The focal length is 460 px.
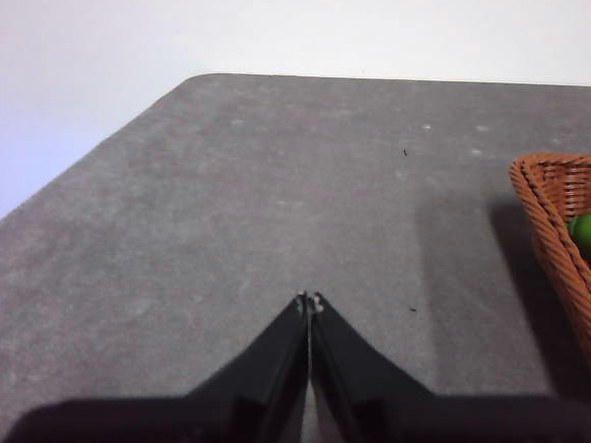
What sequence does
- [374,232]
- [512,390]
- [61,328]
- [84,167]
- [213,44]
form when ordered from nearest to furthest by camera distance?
[512,390] < [61,328] < [374,232] < [84,167] < [213,44]

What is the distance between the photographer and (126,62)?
2.529 ft

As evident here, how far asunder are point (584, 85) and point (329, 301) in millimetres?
612

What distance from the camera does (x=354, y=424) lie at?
0.072m

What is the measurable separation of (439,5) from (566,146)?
29.1 cm

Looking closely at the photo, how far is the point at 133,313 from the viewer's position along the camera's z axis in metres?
0.301

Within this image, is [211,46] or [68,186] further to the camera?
[211,46]

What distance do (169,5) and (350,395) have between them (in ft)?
2.491

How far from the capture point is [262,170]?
47.0 centimetres

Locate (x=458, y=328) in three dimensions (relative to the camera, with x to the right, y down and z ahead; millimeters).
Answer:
(101, 66, 284)

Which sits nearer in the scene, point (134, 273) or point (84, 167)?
point (134, 273)

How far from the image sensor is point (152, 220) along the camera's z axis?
1.284ft

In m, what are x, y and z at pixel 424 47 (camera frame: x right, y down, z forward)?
(0.196, -0.264, 0.691)

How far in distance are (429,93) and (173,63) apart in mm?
413

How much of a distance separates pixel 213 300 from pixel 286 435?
0.220 metres

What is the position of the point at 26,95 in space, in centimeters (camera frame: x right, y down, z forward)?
(-46.5, -22.0, 81.5)

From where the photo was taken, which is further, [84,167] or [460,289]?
[84,167]

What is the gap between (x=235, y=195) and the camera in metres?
0.426

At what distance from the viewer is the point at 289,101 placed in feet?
2.124

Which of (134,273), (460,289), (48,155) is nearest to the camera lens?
(460,289)

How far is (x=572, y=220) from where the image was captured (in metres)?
0.325

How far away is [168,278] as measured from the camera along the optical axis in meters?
0.328

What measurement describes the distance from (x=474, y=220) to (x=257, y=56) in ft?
1.602
